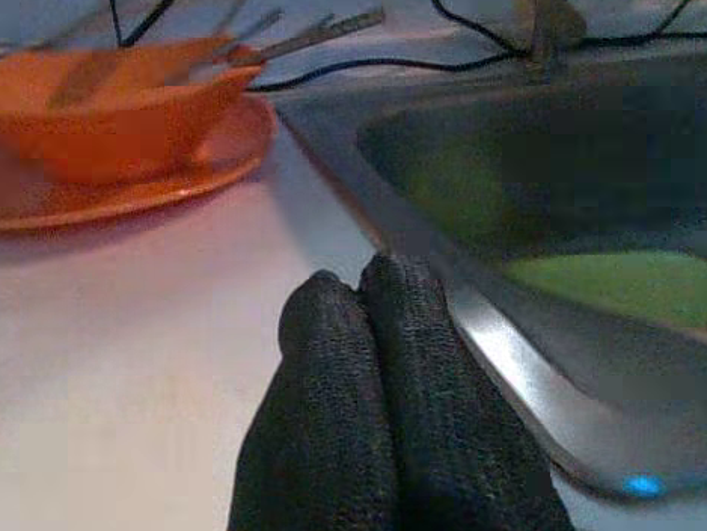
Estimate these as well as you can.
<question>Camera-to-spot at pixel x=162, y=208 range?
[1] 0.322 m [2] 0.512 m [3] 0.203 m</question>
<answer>[1]</answer>
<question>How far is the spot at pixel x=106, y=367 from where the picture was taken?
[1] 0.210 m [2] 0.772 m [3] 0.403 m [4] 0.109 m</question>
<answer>[1]</answer>
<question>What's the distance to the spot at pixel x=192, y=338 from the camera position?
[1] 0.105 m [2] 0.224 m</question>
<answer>[2]</answer>
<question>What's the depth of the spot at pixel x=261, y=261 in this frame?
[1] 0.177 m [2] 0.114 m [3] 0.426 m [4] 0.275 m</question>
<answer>[4]</answer>
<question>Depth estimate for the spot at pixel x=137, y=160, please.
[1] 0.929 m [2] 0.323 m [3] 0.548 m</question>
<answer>[2]</answer>
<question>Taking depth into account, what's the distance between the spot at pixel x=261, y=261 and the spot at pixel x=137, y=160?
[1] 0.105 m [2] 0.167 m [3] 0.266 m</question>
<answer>[1]</answer>
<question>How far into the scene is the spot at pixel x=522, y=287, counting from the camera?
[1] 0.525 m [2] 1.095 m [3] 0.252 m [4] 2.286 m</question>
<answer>[3]</answer>
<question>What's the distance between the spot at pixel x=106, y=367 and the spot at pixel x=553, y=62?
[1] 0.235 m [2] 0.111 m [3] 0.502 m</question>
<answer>[3]</answer>
